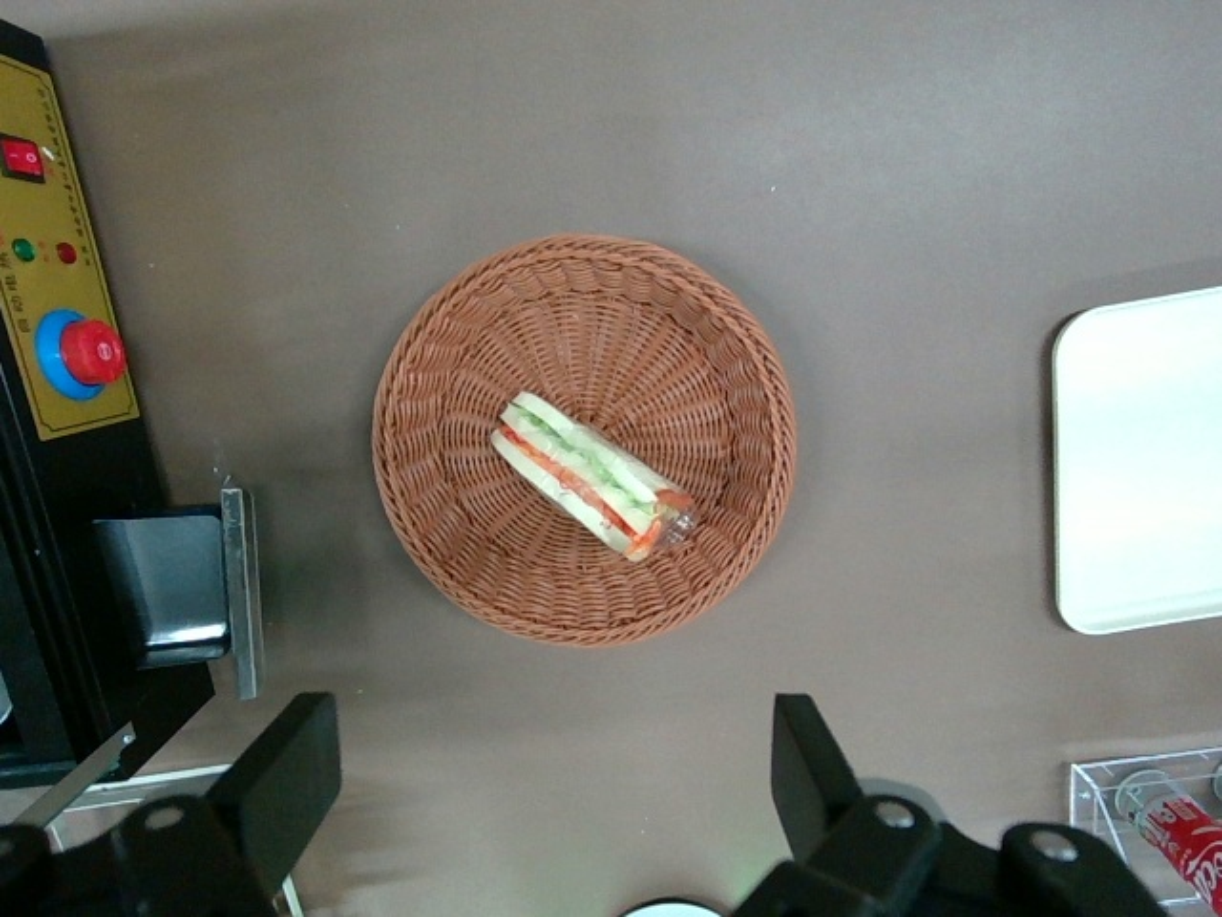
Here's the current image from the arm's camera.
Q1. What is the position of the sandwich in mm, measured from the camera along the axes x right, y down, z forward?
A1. (-16, 4, 479)

